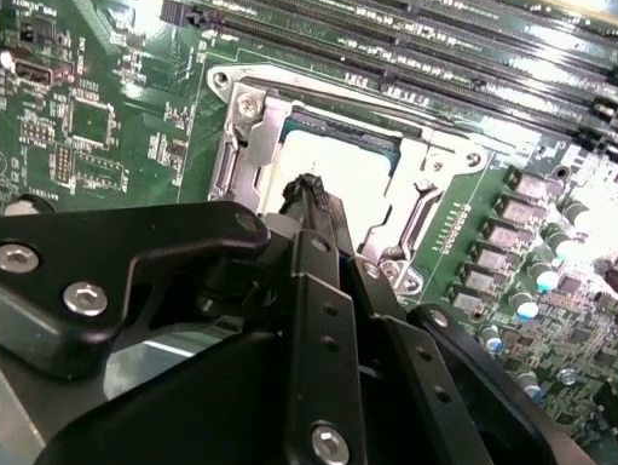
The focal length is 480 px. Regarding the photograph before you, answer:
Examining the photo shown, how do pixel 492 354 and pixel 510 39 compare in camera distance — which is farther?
pixel 492 354

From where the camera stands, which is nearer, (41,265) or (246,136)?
(41,265)

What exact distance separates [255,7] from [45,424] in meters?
0.138

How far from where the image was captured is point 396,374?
92 mm

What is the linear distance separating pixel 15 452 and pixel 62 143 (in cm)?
14.7

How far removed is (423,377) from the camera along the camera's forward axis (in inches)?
3.52

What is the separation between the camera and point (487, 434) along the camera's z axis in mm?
103

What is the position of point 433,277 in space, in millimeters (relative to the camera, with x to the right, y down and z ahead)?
(51, 19, 200)

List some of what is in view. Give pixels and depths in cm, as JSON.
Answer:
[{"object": "cpu", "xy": [351, 150], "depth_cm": 17.1}]

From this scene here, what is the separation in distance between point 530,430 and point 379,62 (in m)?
0.118

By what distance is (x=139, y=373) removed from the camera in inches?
7.98

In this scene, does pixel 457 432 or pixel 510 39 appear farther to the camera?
pixel 510 39

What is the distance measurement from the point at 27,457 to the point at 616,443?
24.6 cm

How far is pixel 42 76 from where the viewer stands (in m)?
0.160

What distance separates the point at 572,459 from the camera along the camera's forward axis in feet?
0.302

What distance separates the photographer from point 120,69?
6.70 inches

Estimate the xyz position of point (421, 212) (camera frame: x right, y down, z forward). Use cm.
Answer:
(4.2, -0.7, 18.3)

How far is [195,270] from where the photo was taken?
106mm
